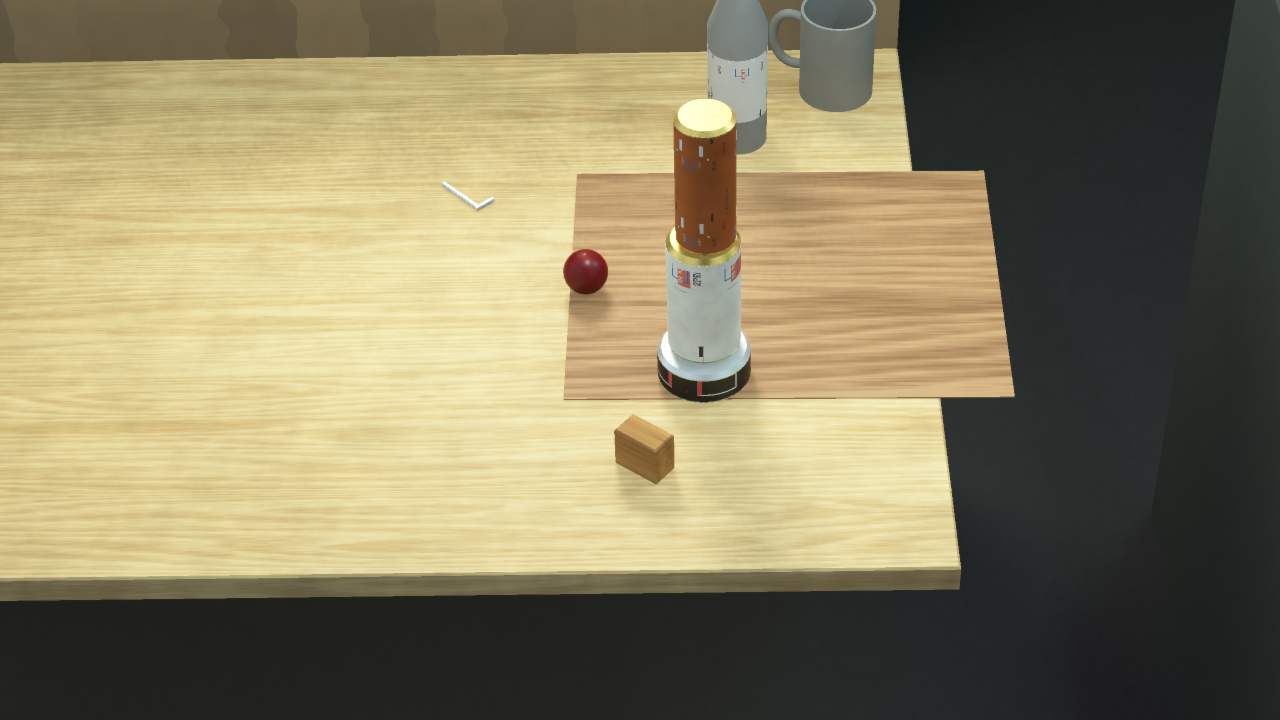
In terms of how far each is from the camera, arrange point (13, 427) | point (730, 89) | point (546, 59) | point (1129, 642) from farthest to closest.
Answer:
point (1129, 642) > point (546, 59) > point (730, 89) > point (13, 427)

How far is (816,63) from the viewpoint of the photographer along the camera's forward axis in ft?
8.29

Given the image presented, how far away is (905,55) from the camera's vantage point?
152.04 inches

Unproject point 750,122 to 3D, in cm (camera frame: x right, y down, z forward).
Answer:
(11.1, -23.8, 248.6)

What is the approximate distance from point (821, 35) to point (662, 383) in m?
0.46

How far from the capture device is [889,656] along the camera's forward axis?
295.6cm

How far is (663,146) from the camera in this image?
2.52 m

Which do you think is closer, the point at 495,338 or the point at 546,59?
the point at 495,338

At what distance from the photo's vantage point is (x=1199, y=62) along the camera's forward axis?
382.9 centimetres

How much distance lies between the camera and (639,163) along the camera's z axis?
2.50m

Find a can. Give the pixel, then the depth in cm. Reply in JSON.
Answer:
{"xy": [703, 301], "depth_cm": 217.0}

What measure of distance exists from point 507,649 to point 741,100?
2.741 feet

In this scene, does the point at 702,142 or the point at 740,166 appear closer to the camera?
the point at 702,142

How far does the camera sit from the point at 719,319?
7.179ft

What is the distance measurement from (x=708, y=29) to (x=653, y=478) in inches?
20.10

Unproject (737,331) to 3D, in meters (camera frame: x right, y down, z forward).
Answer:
(0.087, -0.025, 2.219)

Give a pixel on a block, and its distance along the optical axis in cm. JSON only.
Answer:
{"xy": [644, 449], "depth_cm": 214.4}

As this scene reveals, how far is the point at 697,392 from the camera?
87.57 inches

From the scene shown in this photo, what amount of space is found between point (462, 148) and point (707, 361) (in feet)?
1.47
